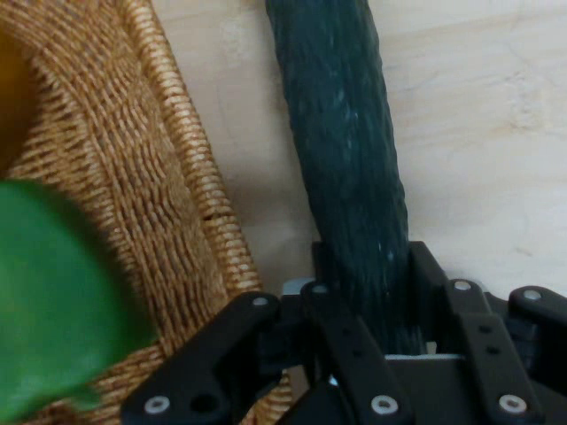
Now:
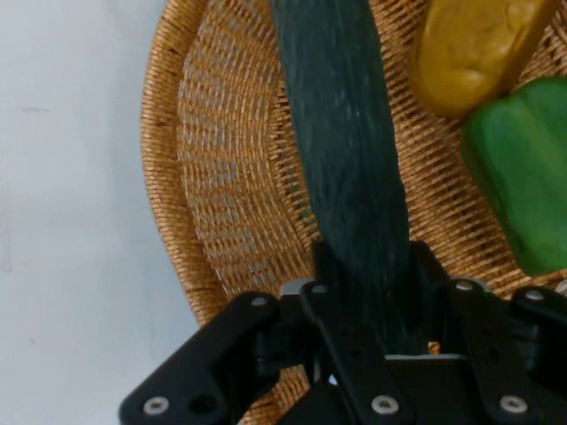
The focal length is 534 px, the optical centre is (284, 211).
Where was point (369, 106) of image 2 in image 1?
moved
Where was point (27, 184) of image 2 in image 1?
out of view
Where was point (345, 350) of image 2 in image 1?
on the gripper
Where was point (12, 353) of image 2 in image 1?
out of view
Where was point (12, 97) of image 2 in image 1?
out of view
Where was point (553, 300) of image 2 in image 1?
on the gripper
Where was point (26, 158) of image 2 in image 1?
out of view
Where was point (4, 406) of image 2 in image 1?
out of view
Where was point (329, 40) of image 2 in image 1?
moved
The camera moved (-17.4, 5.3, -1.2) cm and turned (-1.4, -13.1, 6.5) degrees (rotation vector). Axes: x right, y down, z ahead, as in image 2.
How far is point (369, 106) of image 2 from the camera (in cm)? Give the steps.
Same point in image 1: it moved, so can't triangulate
Depth by eye ≈ 17.2 cm
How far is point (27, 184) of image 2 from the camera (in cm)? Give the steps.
Same point in image 1: out of view, so can't triangulate
Depth by eye ≈ 38.1 cm
